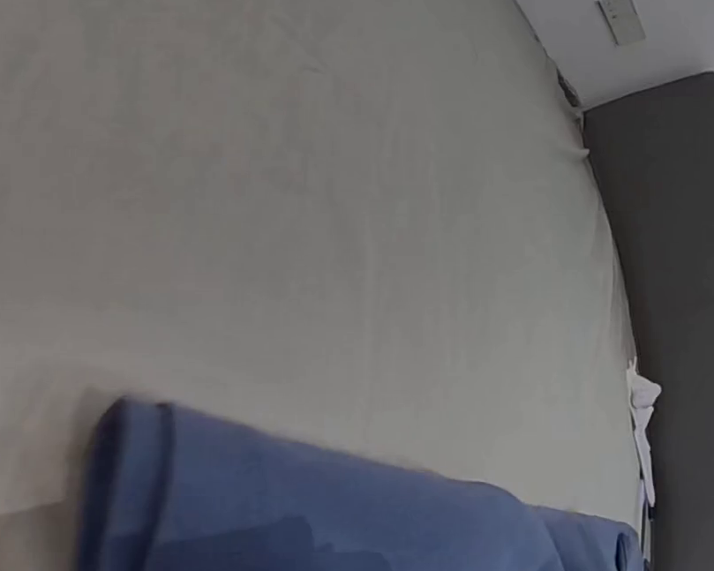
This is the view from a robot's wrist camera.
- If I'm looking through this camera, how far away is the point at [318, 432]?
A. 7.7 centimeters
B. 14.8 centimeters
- B
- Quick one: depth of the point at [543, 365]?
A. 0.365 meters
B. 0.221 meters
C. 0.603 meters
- A
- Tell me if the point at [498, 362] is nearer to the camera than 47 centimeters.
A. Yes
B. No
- A
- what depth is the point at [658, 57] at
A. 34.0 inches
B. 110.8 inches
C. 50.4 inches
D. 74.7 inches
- C
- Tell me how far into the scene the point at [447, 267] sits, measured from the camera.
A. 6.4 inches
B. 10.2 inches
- B
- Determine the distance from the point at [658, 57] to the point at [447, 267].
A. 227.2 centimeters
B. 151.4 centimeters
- B
